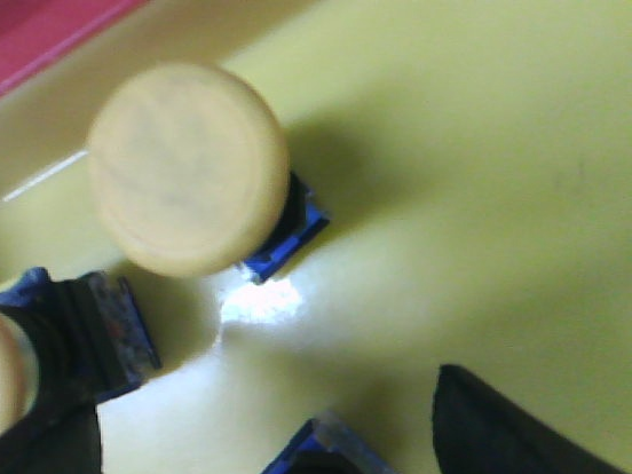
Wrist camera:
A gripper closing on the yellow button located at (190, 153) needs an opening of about 3.7 cm.
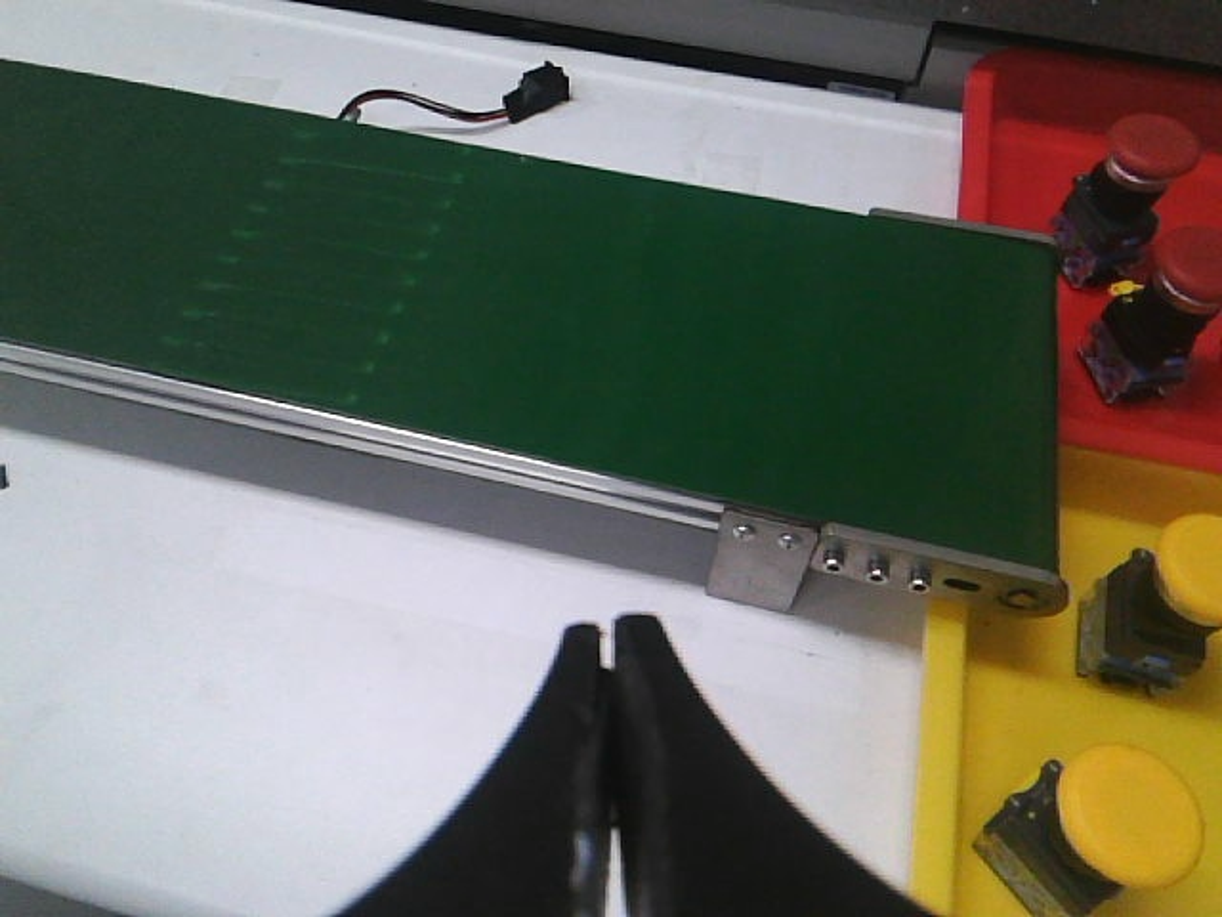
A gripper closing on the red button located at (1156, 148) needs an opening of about 3.7 cm.
